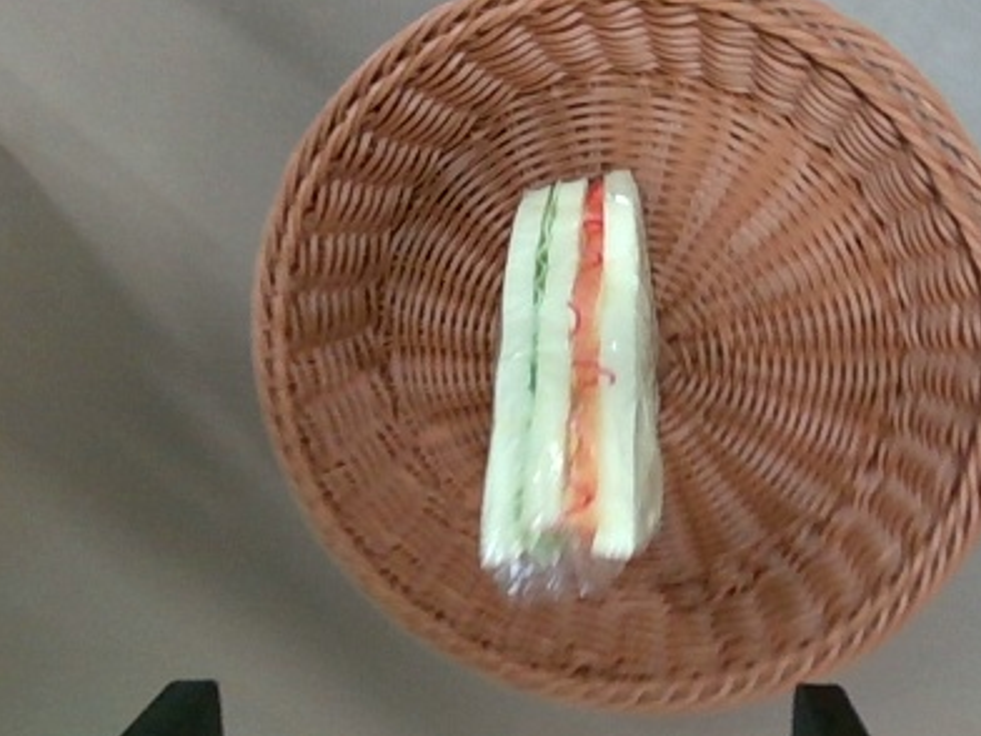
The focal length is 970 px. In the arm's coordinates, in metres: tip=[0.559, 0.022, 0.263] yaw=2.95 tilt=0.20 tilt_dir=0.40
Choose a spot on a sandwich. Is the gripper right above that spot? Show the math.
Sandwich: pixel (576, 389)
Spot straight below the gripper: (630, 406)
Gap right in the image ≈ -0.018 m
Gap up in the image ≈ 0.006 m
Image right, in the arm's axes = (cos(yaw), sin(yaw)) = (cos(2.95), sin(2.95)) = (-0.982, 0.190)
Image up, in the arm's axes = (-sin(yaw), cos(yaw)) = (-0.190, -0.982)
Move = gap right × image right + gap up × image up = -0.018 × (-0.982, 0.190) + 0.006 × (-0.190, -0.982) = (0.017, -0.009) m
New position = tip + move = (0.559, 0.022) + (0.017, -0.009) = (0.576, 0.013) m
Distance to move = √(0.017² + (-0.009)²) = 0.019 m
Lined up (within 0.02 m)? 0.019 < 0.02, so yes
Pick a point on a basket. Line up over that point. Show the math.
Basket: pixel (832, 271)
Spot straight below the gripper: (630, 406)
Gap right in the image ≈ 0.070 m
Gap up in the image ≈ 0.033 m
Image right, in the arm's axes = (cos(yaw), sin(yaw)) = (cos(2.95), sin(2.95)) = (-0.982, 0.190)
Image up, in the arm's axes = (-sin(yaw), cos(yaw)) = (-0.190, -0.982)
Move = gap right × image right + gap up × image up = 0.070 × (-0.982, 0.190) + 0.033 × (-0.190, -0.982) = (-0.075, -0.019) m
New position = tip + move = (0.559, 0.022) + (-0.075, -0.019) = (0.484, 0.003) m
Distance to move = √((-0.075)² + (-0.019)²) = 0.077 m
Lined up before moving (within 0.02 m)? 0.077 ≥ 0.02, so no
